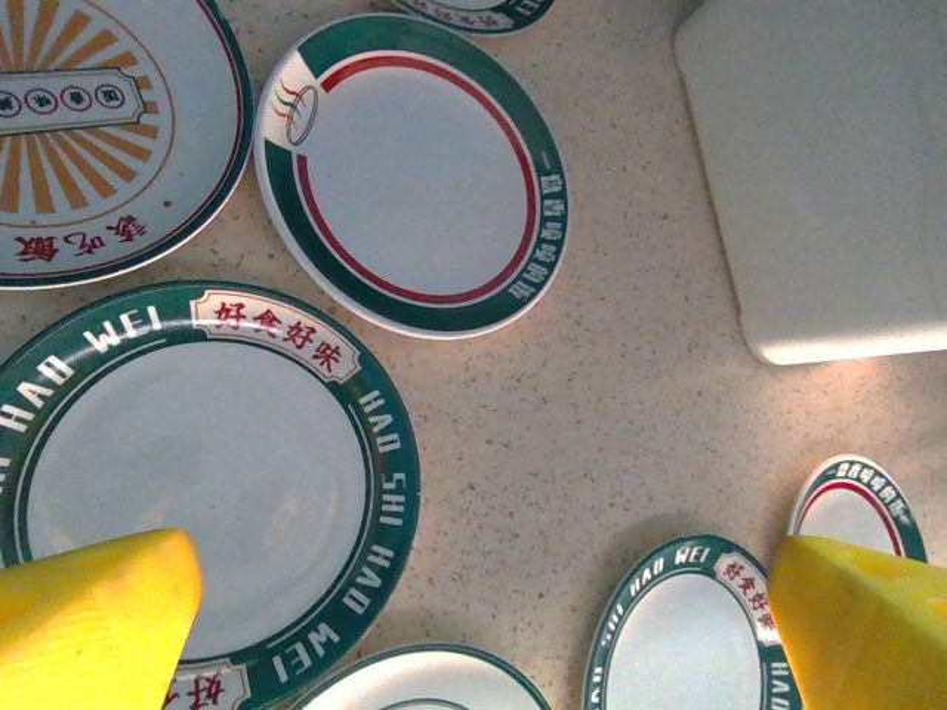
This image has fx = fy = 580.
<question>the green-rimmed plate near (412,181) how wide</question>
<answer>18cm</answer>
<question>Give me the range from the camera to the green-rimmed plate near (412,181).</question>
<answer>32cm</answer>
